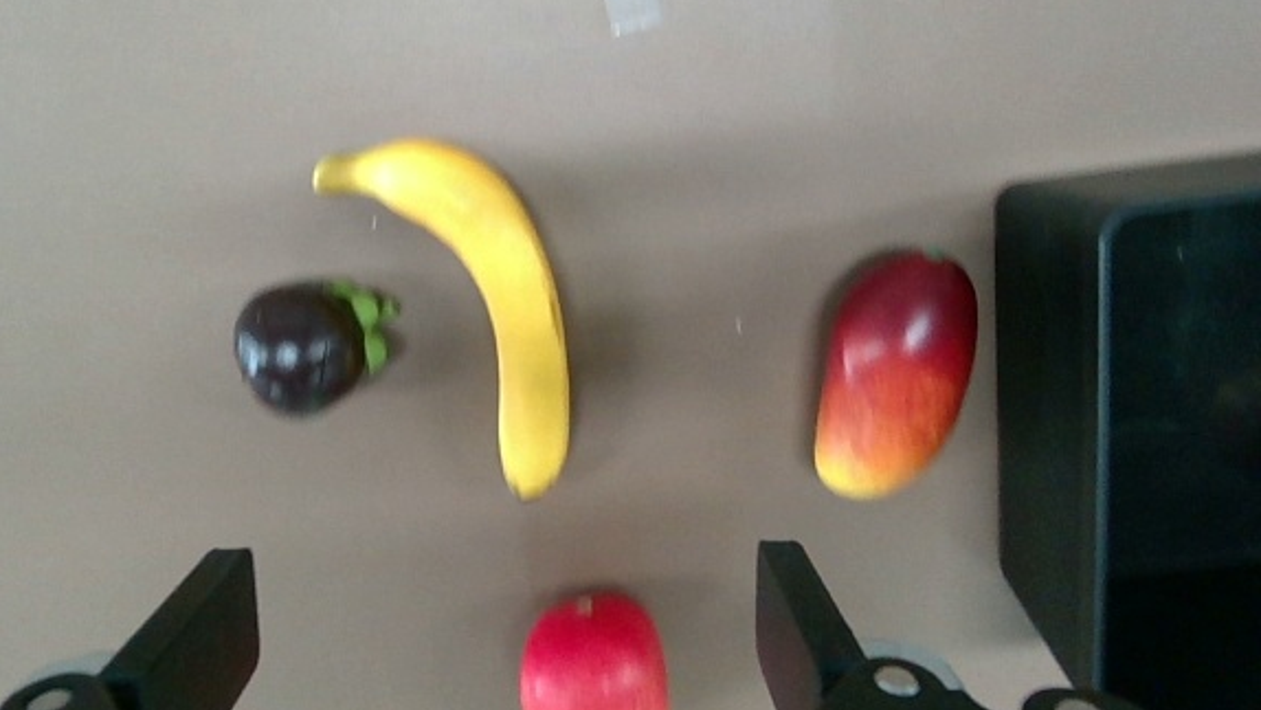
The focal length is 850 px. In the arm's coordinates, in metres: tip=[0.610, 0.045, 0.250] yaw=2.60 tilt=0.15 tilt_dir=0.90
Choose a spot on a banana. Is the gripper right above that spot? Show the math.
Banana: at (422, 179)
Going straight down, the gripper lands at: (553, 246)
Error right in the image ≈ -0.056 m
Error up in the image ≈ 0.039 m
Image right, in the arm's axes = (cos(yaw), sin(yaw)) = (cos(2.60), sin(2.60)) = (-0.857, 0.516)
Image up, in the arm's axes = (-sin(yaw), cos(yaw)) = (-0.516, -0.857)
Move = error right * image right + error up * image up = -0.056 * (-0.857, 0.516) + 0.039 * (-0.516, -0.857) = (0.028, -0.062) m
New position = tip + move = (0.610, 0.045) + (0.028, -0.062) = (0.638, -0.017) m
Length of the move = sqrt(0.028^2 + (-0.062)^2) = 0.068 m
Lined up (within 0.02 m)? 0.068 >= 0.02, so no
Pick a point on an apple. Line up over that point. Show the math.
Apple: at (594, 700)
Going straight down, the gripper lands at: (553, 246)
Error right in the image ≈ 0.017 m
Error up in the image ≈ -0.206 m
Image right, in the arm's axes = (cos(yaw), sin(yaw)) = (cos(2.60), sin(2.60)) = (-0.857, 0.516)
Image up, in the arm's axes = (-sin(yaw), cos(yaw)) = (-0.516, -0.857)
Move = error right * image right + error up * image up = 0.017 * (-0.857, 0.516) + (-0.206) * (-0.516, -0.857) = (0.092, 0.185) m
New position = tip + move = (0.610, 0.045) + (0.092, 0.185) = (0.702, 0.230) m
Length of the move = sqrt(0.092^2 + 0.185^2) = 0.207 m
Lined up to begin with (within 0.02 m)? 0.207 >= 0.02, so no
